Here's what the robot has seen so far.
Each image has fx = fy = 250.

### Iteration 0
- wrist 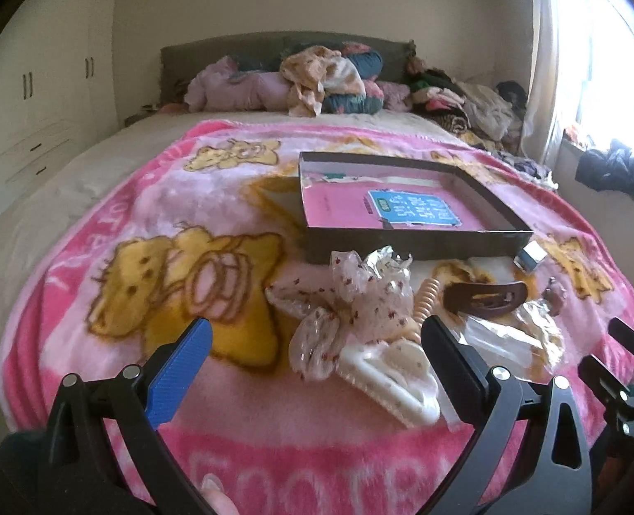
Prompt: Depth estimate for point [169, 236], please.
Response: 25.6 centimeters from the camera.


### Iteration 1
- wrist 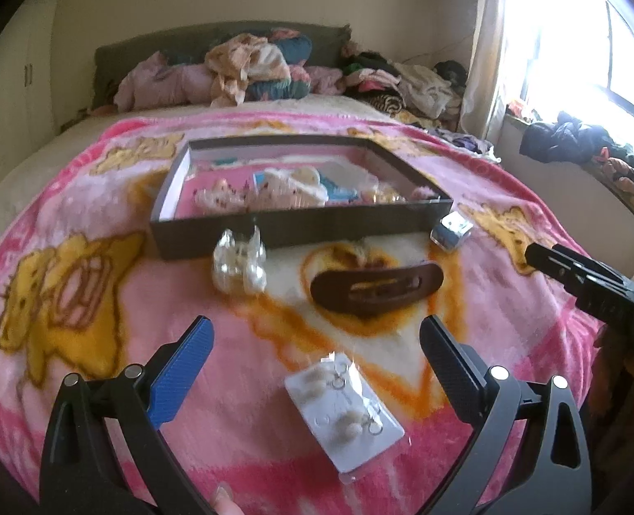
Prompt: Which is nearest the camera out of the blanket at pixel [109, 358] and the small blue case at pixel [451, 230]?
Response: The blanket is closer to the camera.

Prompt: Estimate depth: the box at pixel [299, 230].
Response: It's 20.9 centimeters away.

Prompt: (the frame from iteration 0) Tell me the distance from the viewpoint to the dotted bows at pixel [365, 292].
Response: 16.9 centimeters, roughly.

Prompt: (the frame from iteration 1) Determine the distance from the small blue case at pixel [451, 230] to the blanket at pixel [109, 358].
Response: approx 31.0 centimeters

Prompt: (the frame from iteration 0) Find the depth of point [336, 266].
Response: Point [336, 266] sits about 18.8 centimeters away.

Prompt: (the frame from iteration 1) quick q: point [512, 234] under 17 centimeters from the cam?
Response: no

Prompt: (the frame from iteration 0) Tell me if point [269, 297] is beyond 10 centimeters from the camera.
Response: yes

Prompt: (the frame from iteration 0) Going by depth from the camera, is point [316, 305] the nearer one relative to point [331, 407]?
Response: no

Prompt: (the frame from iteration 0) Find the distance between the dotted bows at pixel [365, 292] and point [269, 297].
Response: Somewhere around 7.2 centimeters.

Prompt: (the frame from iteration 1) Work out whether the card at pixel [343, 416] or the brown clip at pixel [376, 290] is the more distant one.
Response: The brown clip is farther.

